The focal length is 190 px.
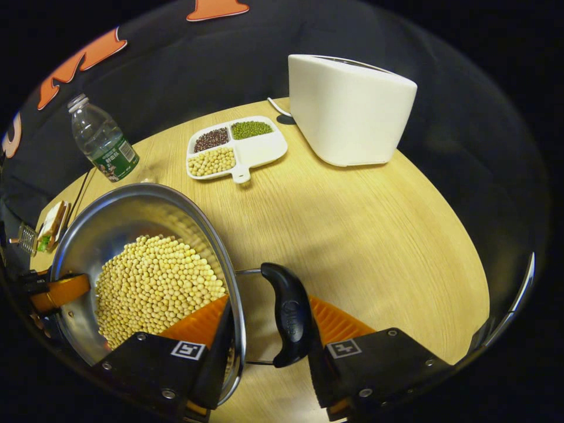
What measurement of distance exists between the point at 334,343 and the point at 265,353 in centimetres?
9.7

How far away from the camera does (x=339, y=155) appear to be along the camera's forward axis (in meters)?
0.211

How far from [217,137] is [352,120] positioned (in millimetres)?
210

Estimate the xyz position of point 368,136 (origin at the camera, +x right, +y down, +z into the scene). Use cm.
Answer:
(9.7, -9.5, 18.6)

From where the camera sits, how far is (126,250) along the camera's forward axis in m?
0.166

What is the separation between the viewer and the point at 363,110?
0.155 m

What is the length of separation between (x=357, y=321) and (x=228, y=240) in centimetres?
14.2

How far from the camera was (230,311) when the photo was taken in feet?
0.329

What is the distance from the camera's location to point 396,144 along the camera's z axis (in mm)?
198

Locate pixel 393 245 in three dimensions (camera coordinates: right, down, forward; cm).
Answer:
(11.3, 3.5, 16.7)

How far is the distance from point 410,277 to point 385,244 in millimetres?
48

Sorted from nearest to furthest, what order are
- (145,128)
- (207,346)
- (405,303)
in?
(207,346)
(405,303)
(145,128)

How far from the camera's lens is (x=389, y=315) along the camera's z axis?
132 mm

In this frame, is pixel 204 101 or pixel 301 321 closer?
pixel 301 321

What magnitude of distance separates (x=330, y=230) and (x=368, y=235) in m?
0.039

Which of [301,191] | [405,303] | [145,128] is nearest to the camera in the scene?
[405,303]

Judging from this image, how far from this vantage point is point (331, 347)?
0.196ft

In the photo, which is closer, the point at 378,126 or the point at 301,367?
the point at 301,367

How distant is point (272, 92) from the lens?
45.1 cm

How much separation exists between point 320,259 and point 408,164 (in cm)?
21.3

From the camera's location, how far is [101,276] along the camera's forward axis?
149mm

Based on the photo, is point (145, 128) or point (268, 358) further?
point (145, 128)

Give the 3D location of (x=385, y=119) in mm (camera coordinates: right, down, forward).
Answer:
(113, -113, 164)
